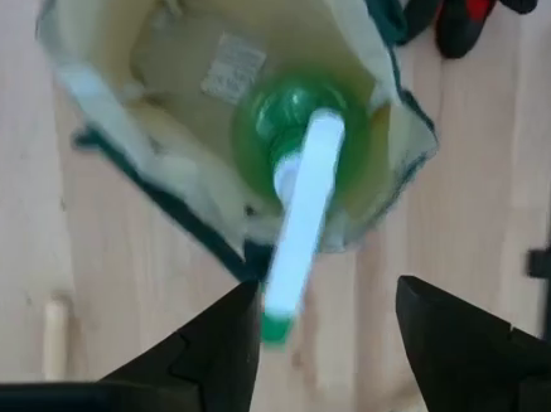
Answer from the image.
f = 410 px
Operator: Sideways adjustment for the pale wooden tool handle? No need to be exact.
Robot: I'd say 0.20 m to the left.
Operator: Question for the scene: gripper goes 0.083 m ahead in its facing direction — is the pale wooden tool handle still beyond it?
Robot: yes
